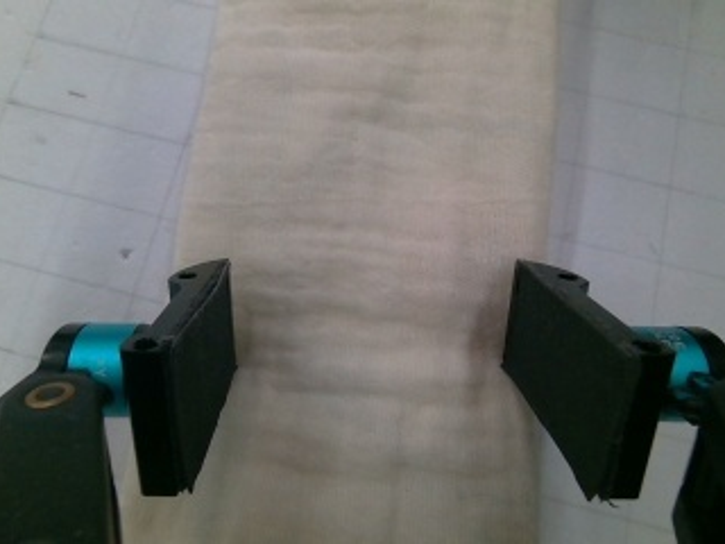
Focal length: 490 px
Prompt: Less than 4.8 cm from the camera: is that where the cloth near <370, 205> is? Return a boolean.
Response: false

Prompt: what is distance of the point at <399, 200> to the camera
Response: The depth is 9.8 cm.

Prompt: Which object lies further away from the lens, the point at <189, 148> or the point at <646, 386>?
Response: The point at <189, 148> is further.

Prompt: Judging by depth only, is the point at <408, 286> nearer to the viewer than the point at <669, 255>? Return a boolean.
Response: true

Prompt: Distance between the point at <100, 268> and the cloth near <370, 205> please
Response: Looks like 6.7 cm.

